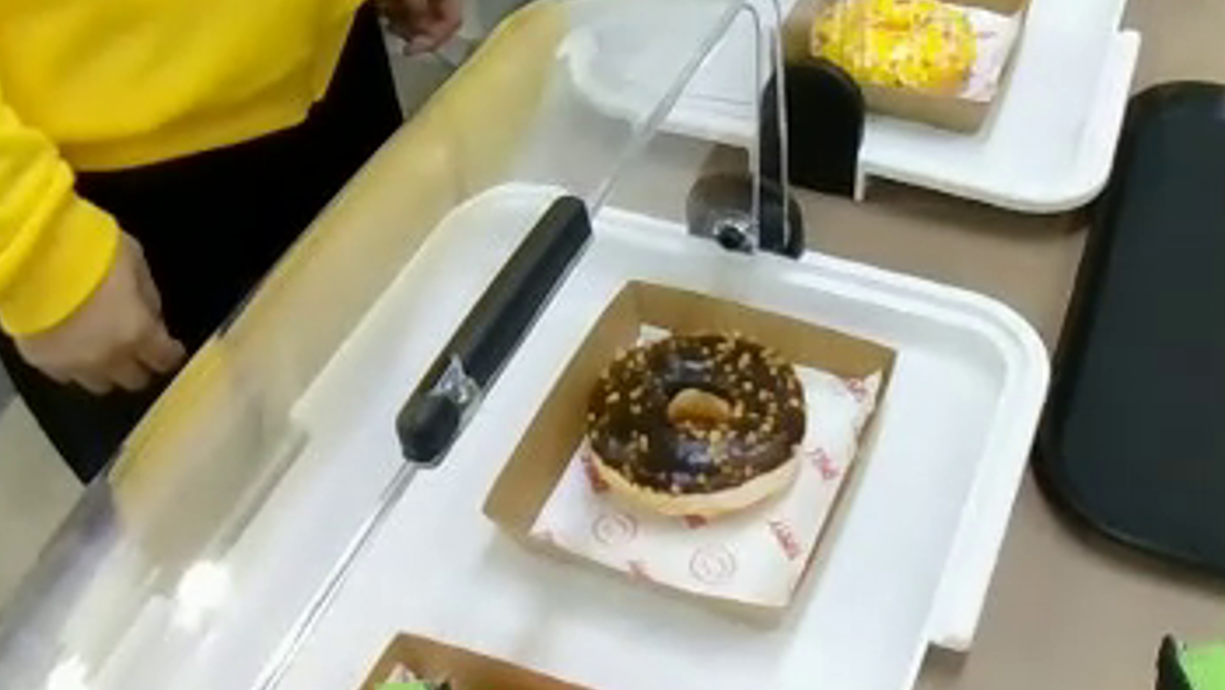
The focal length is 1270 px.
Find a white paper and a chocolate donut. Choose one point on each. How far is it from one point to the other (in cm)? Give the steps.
White paper: pixel (747, 555), depth ≈ 50.7 cm
Chocolate donut: pixel (691, 415), depth ≈ 52.8 cm
Offset in the image plane ≈ 6.0 cm
Depth offset = 52.8 - 50.7 = 2.1 cm
Distance = sqrt(offset in the image plane^2 + depth offset^2) = sqrt(6.0^2 + 2.1^2) = 6.4 cm
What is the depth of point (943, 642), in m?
0.457
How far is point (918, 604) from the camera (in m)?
0.489
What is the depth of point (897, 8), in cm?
73.1
